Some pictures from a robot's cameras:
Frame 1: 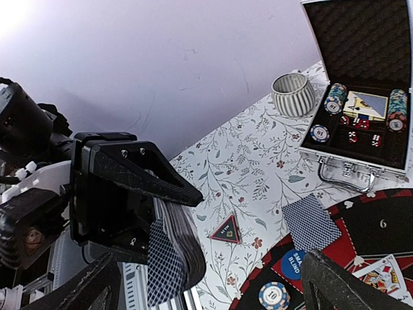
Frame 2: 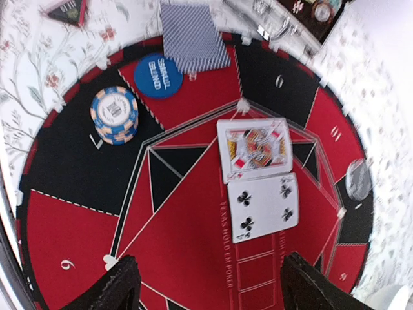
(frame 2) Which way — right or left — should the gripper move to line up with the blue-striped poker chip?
left
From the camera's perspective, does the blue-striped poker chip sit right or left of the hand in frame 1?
right
